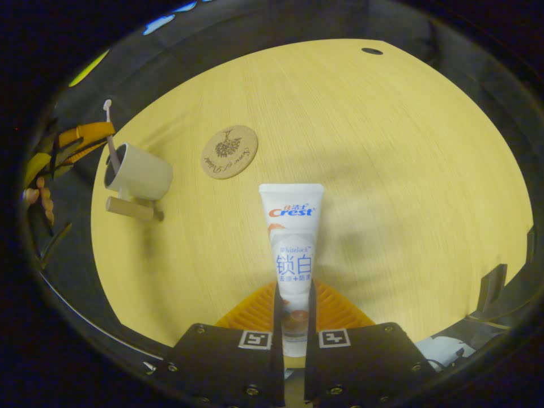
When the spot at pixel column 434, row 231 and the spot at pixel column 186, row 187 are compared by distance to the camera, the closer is the spot at pixel column 434, row 231.
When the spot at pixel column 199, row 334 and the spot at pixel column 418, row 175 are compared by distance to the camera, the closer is the spot at pixel column 199, row 334.
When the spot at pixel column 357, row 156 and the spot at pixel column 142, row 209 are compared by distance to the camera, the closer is the spot at pixel column 357, row 156.
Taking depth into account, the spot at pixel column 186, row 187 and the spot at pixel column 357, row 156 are 23.7 centimetres apart.
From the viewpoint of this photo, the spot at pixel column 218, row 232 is 22.2 centimetres away.
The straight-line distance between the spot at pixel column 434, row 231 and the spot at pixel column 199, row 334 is 23.8 centimetres.
